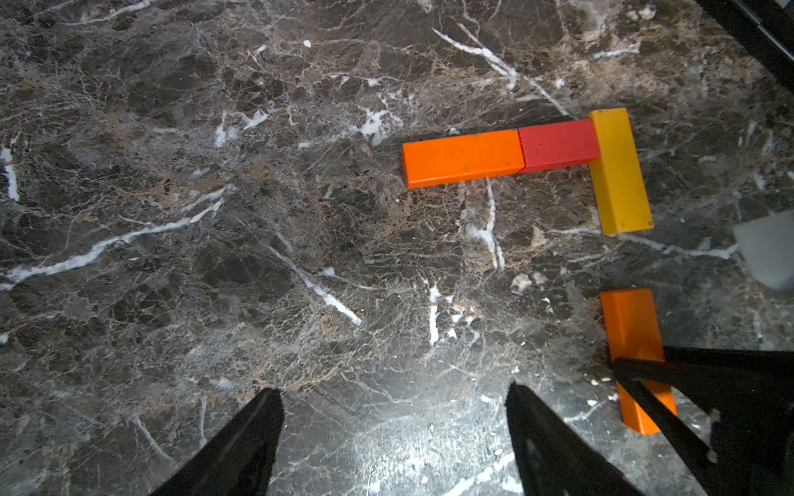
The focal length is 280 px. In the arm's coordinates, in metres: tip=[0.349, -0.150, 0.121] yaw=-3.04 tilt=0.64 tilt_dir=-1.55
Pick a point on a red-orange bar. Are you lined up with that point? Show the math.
Red-orange bar: pixel (559, 146)
Spot straight below the gripper: (381, 343)
Offset right in the image ≈ 0.134 m
Offset up in the image ≈ 0.135 m
Image right, in the arm's axes = (cos(yaw), sin(yaw)) = (cos(-3.04), sin(-3.04)) = (-0.995, -0.101)
Image up, in the arm's axes = (-sin(yaw), cos(yaw)) = (0.101, -0.995)
Move = offset right * image right + offset up * image up = 0.134 * (-0.995, -0.101) + 0.135 * (0.101, -0.995) = (-0.120, -0.148) m
New position = tip + move = (0.349, -0.150) + (-0.120, -0.148) = (0.229, -0.298) m
Length of the move = sqrt((-0.120)^2 + (-0.148)^2) = 0.191 m
Lined up (within 0.02 m)? 0.191 >= 0.02, so no
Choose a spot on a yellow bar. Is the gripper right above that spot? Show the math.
Yellow bar: pixel (618, 171)
Spot straight below the gripper: (381, 343)
Offset right in the image ≈ 0.180 m
Offset up in the image ≈ 0.117 m
Image right, in the arm's axes = (cos(yaw), sin(yaw)) = (cos(-3.04), sin(-3.04)) = (-0.995, -0.101)
Image up, in the arm's axes = (-sin(yaw), cos(yaw)) = (0.101, -0.995)
Move = offset right * image right + offset up * image up = 0.180 * (-0.995, -0.101) + 0.117 * (0.101, -0.995) = (-0.167, -0.135) m
New position = tip + move = (0.349, -0.150) + (-0.167, -0.135) = (0.182, -0.285) m
Length of the move = sqrt((-0.167)^2 + (-0.135)^2) = 0.215 m
Lined up (within 0.02 m)? 0.215 >= 0.02, so no
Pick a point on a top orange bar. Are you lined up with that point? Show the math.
Top orange bar: pixel (461, 158)
Spot straight below the gripper: (381, 343)
Offset right in the image ≈ 0.058 m
Offset up in the image ≈ 0.125 m
Image right, in the arm's axes = (cos(yaw), sin(yaw)) = (cos(-3.04), sin(-3.04)) = (-0.995, -0.101)
Image up, in the arm's axes = (-sin(yaw), cos(yaw)) = (0.101, -0.995)
Move = offset right * image right + offset up * image up = 0.058 * (-0.995, -0.101) + 0.125 * (0.101, -0.995) = (-0.045, -0.130) m
New position = tip + move = (0.349, -0.150) + (-0.045, -0.130) = (0.304, -0.280) m
Length of the move = sqrt((-0.045)^2 + (-0.130)^2) = 0.138 m
Lined up (within 0.02 m)? 0.138 >= 0.02, so no
